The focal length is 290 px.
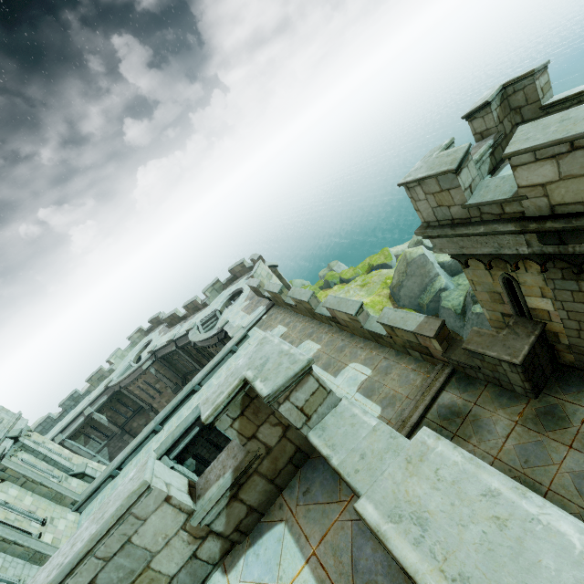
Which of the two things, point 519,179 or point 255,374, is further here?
point 519,179

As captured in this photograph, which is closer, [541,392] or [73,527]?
[541,392]

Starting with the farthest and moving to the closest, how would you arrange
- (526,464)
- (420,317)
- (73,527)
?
(73,527) > (420,317) > (526,464)

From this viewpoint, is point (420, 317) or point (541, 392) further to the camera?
point (420, 317)

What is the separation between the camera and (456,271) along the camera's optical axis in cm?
2666

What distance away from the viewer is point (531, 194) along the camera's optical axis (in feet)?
15.5

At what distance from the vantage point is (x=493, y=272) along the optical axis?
6773 millimetres

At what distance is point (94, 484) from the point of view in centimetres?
1709

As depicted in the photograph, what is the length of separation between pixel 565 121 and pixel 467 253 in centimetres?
290

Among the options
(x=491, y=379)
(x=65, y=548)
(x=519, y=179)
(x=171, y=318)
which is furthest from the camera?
(x=171, y=318)

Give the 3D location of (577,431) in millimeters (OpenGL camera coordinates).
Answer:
(6088, -2971, -6234)

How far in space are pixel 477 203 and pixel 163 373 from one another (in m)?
33.9

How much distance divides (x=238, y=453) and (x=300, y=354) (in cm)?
171

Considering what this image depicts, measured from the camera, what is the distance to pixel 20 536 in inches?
508

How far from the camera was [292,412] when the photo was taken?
10.6ft

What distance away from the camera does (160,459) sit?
15.2 metres

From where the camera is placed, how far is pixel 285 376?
3.12 metres

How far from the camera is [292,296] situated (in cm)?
1633

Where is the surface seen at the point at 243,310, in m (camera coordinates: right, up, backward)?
(-3.98, -1.53, -23.83)

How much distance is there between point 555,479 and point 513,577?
22.9 feet

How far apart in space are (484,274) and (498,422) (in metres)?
3.71

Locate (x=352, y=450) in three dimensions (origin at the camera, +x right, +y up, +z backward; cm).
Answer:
(60, -157, -290)

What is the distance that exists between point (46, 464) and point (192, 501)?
21259 millimetres
